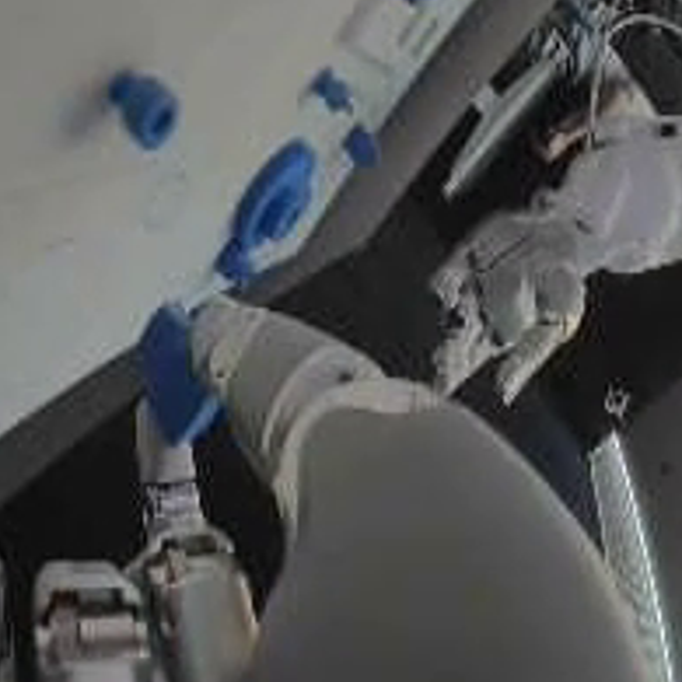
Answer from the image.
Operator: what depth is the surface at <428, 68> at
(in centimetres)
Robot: about 38.7 centimetres
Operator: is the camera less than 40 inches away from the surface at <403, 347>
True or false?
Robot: false
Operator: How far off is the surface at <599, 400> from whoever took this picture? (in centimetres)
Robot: about 277.4 centimetres
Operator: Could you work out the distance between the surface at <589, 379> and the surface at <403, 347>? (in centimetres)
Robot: about 192.1 centimetres
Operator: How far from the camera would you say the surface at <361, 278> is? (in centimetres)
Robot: about 150.5 centimetres
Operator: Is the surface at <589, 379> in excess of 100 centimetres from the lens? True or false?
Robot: true
